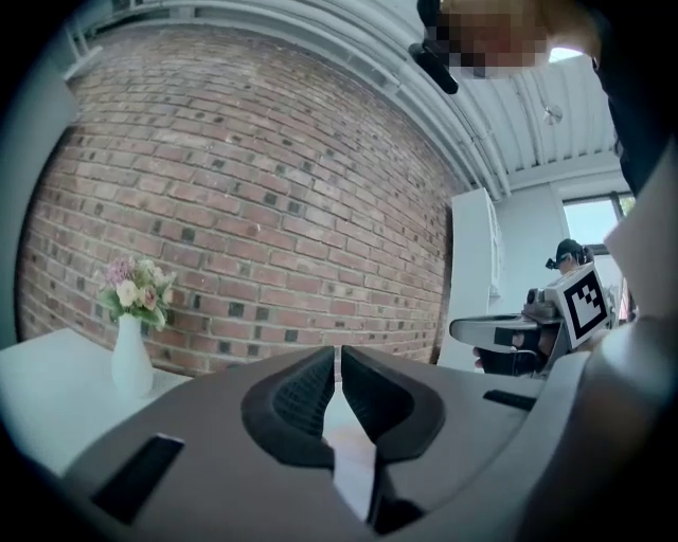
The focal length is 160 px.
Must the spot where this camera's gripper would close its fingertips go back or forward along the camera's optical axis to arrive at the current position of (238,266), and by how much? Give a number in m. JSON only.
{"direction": "forward", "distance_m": 0.315}

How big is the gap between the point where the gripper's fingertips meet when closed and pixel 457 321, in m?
0.153

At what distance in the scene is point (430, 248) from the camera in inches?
37.80

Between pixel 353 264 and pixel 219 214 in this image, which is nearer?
pixel 219 214

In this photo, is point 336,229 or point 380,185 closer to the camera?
point 336,229

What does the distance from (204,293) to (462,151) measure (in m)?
2.280

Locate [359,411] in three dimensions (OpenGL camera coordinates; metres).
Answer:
(0.012, -0.082, -0.075)

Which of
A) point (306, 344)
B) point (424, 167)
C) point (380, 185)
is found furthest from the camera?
point (424, 167)

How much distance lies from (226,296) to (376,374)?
0.482 metres

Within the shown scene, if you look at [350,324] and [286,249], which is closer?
[286,249]

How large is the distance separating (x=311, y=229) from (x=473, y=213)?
114.8 centimetres

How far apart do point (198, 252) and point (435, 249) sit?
123.7cm

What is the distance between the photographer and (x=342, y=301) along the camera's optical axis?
603 millimetres

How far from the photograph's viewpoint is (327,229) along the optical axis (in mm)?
579

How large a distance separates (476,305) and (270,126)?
4.565 feet

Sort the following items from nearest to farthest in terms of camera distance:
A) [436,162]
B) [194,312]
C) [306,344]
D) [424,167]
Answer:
[194,312] → [306,344] → [424,167] → [436,162]

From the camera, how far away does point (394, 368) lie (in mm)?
65

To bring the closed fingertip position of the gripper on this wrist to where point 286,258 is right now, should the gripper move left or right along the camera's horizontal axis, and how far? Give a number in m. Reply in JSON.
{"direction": "left", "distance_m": 0.176}

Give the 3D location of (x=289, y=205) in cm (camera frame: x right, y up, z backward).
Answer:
(-16.6, 21.4, -50.6)

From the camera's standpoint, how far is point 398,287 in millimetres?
776

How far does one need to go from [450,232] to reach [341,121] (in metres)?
1.143

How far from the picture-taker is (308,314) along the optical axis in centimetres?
53.2

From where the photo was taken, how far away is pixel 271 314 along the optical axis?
0.469 m

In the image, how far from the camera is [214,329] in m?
0.380

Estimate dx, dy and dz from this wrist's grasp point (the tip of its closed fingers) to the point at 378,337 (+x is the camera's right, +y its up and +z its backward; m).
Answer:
(0.175, -0.262, -0.590)

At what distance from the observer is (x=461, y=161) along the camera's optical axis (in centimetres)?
135.0

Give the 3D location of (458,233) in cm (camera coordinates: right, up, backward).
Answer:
(87.1, 26.4, -100.5)
